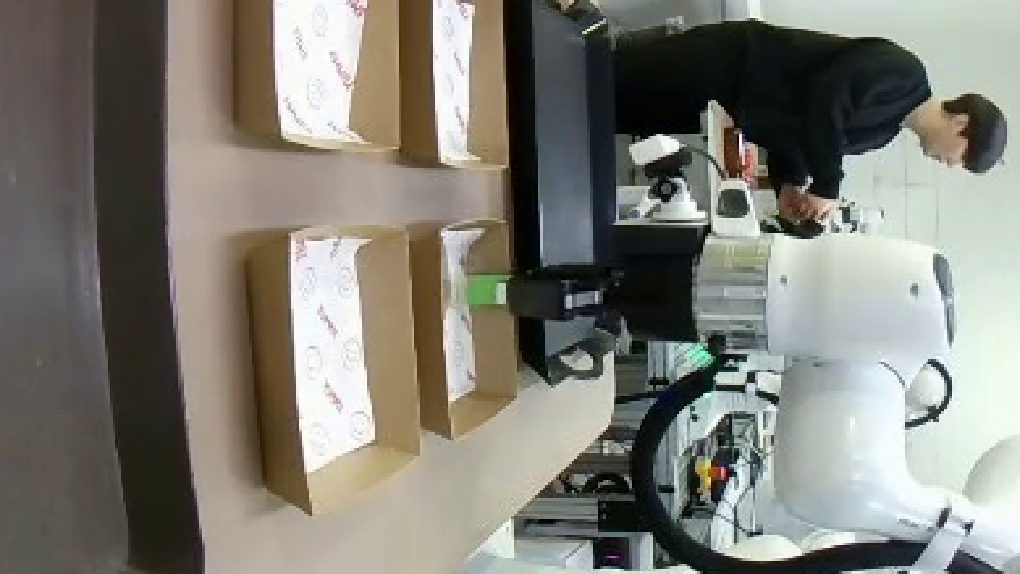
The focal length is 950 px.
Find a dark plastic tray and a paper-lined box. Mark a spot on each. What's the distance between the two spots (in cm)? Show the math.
Dark plastic tray: pixel (1, 496), depth ≈ 28.5 cm
Paper-lined box: pixel (468, 344), depth ≈ 72.6 cm
Offset across the image ≈ 11.8 cm
Depth offset = 72.6 − 28.5 = 44.1 cm
Total distance = √(offset across the image² + depth offset²) = √(11.8² + 44.1²) = 45.7 cm
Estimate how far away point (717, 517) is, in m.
2.958
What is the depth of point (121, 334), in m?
0.343
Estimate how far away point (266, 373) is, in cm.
45.2
